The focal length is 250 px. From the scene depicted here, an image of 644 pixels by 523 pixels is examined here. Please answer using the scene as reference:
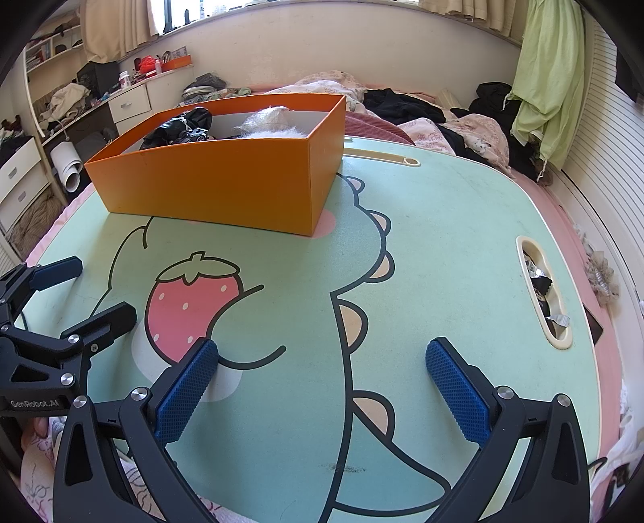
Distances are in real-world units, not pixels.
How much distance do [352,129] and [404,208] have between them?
0.615 ft

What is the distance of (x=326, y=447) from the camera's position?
9.0cm

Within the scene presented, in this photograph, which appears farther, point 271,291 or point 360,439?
point 271,291

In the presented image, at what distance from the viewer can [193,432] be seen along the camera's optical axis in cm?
9.1

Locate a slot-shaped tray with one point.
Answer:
[561,341]

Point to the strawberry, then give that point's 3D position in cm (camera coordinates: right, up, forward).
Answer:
[188,298], at (-8.2, -1.6, 13.9)

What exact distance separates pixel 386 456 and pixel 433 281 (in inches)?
4.12

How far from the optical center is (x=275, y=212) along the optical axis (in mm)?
154

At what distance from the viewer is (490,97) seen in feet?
1.93

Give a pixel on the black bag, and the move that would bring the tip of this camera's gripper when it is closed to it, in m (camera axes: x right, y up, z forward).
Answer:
(177, 125), offset (-0.138, 0.178, 0.047)

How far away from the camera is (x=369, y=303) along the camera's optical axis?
0.14 metres

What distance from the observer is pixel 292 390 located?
10.8cm

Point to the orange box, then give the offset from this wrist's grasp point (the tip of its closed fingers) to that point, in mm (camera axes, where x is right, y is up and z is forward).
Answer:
[226,184], offset (-63, 94, 17)

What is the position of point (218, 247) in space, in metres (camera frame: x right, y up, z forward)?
(-0.073, 0.019, 0.166)

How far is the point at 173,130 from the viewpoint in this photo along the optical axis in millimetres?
174

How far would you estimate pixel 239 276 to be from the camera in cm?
15.0

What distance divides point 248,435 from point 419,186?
0.767 ft

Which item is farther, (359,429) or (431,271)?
(431,271)

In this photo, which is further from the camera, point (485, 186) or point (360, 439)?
point (485, 186)

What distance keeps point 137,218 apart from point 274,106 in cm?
17.7

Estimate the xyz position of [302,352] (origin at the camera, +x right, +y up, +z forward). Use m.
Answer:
(-0.009, -0.040, 0.120)
